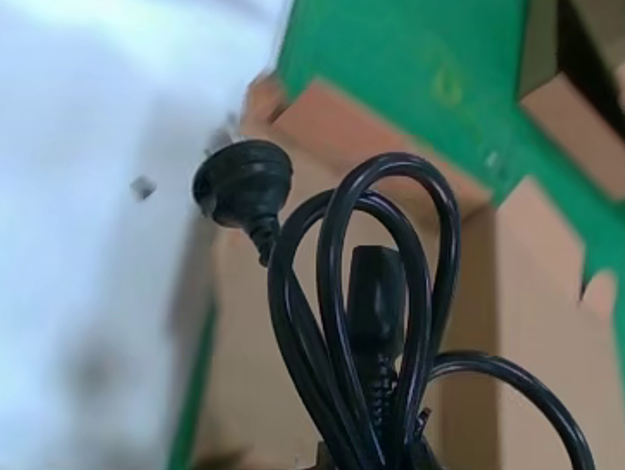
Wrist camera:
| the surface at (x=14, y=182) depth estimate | 356 mm |
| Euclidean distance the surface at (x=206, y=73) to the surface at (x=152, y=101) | 55 mm |
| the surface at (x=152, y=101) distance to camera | 434 mm |
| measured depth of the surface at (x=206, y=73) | 472 mm |
